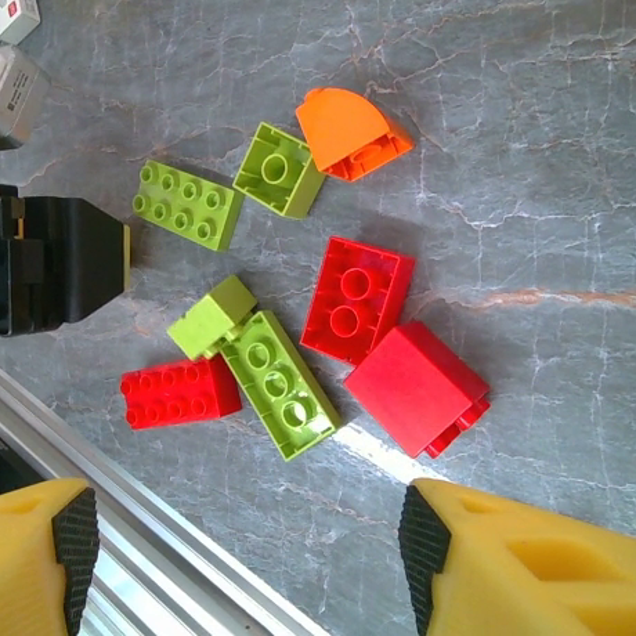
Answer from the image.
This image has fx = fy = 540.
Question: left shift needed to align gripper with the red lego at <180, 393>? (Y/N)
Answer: Y.

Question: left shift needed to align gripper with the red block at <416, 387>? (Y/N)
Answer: N.

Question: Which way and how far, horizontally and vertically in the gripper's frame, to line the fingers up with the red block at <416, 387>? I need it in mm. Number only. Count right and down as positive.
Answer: [61, 41]

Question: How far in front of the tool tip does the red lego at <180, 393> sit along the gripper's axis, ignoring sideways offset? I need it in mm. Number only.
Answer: 159

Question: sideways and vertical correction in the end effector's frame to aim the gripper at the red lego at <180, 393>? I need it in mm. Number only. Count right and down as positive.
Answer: [-34, 91]

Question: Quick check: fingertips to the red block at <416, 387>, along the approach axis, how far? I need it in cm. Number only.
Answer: 9.3

